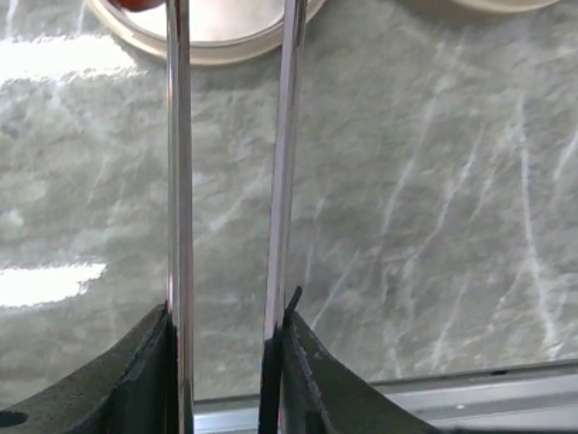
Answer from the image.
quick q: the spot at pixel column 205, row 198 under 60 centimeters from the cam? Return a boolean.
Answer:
True
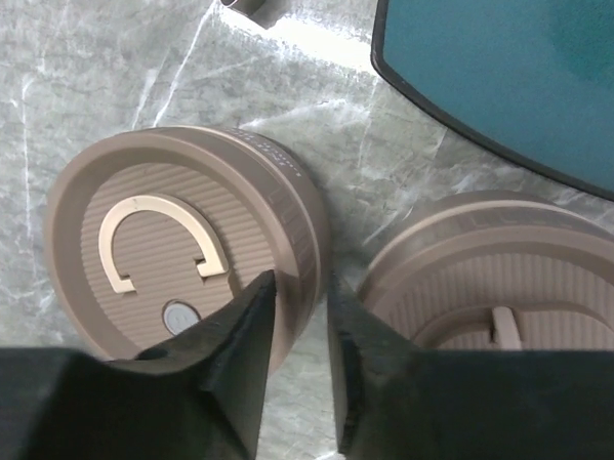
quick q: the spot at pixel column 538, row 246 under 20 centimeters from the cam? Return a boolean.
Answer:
True
